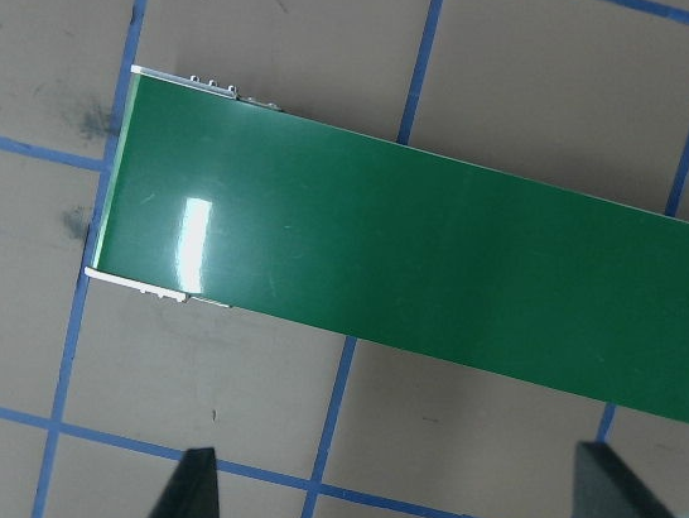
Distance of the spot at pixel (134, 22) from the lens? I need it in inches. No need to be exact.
19
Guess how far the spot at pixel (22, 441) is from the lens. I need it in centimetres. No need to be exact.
53
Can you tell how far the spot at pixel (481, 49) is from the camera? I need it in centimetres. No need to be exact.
49
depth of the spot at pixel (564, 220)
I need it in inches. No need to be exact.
17
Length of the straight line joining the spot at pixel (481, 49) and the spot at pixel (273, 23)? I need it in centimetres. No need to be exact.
18
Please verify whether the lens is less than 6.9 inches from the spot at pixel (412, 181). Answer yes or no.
No
